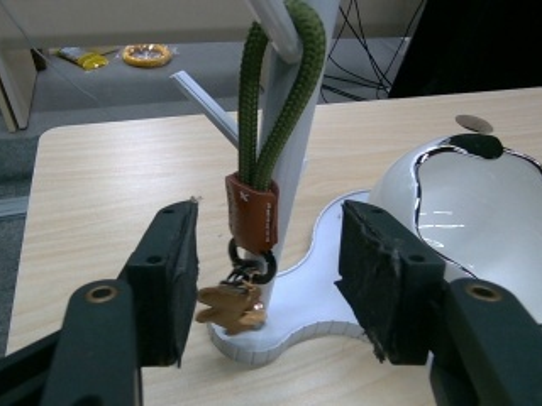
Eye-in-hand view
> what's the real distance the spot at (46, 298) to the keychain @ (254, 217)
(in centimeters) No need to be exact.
about 19 centimeters
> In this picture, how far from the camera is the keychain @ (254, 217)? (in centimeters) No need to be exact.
about 14 centimeters
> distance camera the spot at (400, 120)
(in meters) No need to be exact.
about 0.50 meters
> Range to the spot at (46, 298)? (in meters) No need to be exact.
about 0.24 meters
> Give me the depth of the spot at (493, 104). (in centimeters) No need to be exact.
about 58 centimeters
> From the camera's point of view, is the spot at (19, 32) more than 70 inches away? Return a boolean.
false
